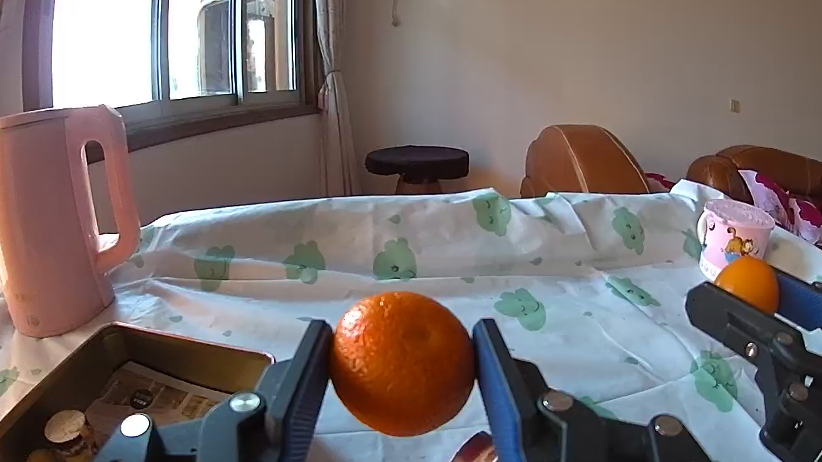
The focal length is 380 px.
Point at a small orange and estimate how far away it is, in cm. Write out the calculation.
Location: (404, 356)
Edges: (330, 364), (474, 364)
Span in pixels = 474 - 330 = 144 px
True span ~ 4.1 cm
Depth = focal length * true span / span in pixels = 380 * 4.1 / 144 = 10.8 cm
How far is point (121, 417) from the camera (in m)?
0.182
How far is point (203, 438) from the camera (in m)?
0.061
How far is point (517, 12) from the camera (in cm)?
209.9
